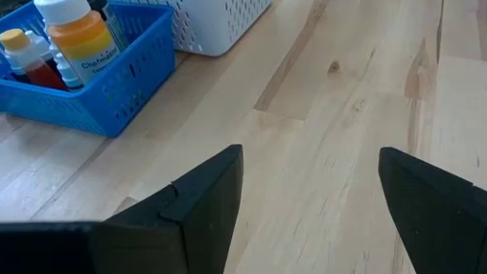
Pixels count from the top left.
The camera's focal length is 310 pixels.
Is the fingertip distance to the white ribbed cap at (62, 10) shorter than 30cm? yes
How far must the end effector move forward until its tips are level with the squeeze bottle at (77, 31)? ~11cm
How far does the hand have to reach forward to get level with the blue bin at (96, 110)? ~10cm
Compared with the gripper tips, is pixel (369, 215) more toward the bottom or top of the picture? bottom
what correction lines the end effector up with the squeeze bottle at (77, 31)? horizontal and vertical left 15cm; up 3cm
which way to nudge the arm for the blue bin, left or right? left
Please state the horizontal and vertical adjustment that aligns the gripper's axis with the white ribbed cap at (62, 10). left 15cm; up 5cm
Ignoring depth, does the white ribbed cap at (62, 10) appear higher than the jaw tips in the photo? yes
